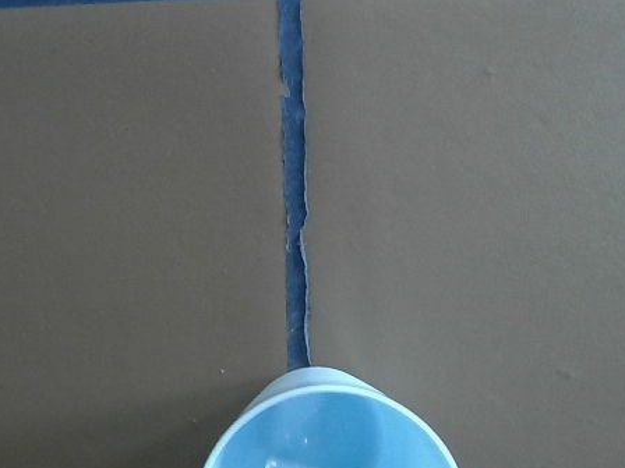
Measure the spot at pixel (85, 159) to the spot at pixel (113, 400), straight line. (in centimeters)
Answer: around 10.0 cm
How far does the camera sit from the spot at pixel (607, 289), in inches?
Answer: around 10.5 in
